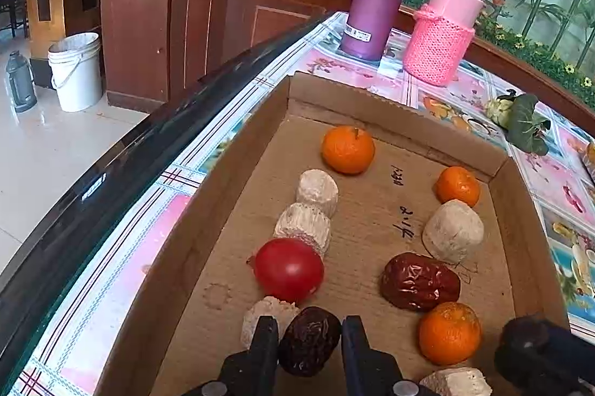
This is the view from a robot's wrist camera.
Answer: to be horizontally centred in the photo, the shallow brown cardboard tray @ <181, 327> moves right.
In the photo, the shallow brown cardboard tray @ <181, 327> appears, relative to the dark wrinkled fruit @ <313, 334>, more to the left.
Which way the orange @ <451, 332> moves to reach the shallow brown cardboard tray @ <181, 327>, left or right in the image: left.
